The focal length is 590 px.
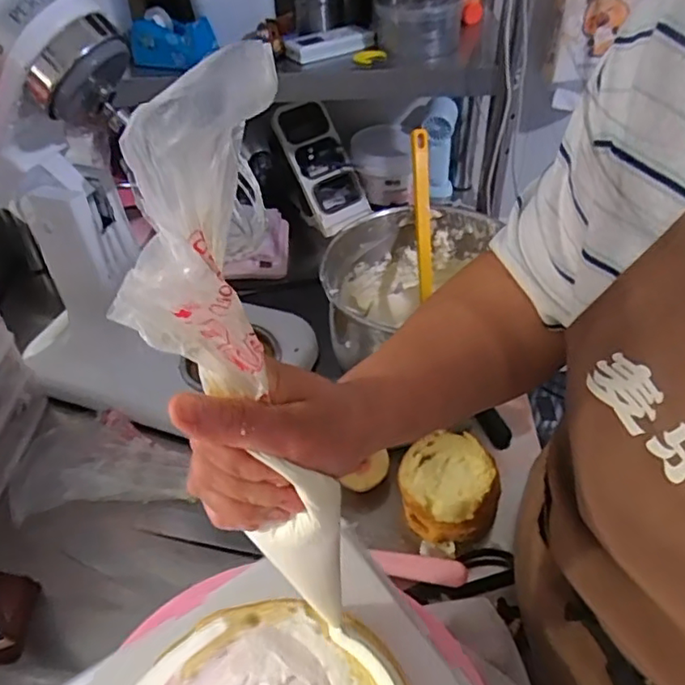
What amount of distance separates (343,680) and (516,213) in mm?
328

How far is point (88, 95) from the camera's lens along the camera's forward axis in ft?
1.857

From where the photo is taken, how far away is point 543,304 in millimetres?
387

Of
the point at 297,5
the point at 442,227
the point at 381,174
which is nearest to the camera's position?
the point at 442,227

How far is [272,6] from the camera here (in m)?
0.803

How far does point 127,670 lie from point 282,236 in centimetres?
73.2

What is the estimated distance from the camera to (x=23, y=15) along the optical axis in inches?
19.65

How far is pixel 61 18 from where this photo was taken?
50.1cm

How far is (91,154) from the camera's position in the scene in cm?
89.5

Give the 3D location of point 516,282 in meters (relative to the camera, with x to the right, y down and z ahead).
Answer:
(0.117, -0.040, 0.399)

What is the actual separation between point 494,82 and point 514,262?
458mm

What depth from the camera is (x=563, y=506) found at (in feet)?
1.283

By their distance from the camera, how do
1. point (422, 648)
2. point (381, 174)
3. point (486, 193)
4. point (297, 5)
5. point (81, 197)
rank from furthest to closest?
point (381, 174) → point (486, 193) → point (297, 5) → point (81, 197) → point (422, 648)

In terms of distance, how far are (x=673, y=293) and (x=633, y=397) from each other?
0.056m

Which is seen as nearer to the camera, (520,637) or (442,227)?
(520,637)

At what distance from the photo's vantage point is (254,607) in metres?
0.399

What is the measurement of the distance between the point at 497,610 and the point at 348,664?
0.232m

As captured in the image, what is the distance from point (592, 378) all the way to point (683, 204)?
9.4 cm

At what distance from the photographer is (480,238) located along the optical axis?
0.691 m

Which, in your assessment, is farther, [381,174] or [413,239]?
[381,174]

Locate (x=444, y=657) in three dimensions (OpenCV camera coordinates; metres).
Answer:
(0.071, 0.219, 0.413)

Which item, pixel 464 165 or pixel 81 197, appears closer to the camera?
pixel 81 197

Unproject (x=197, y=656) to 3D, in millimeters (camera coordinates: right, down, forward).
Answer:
(-93, 201, 380)
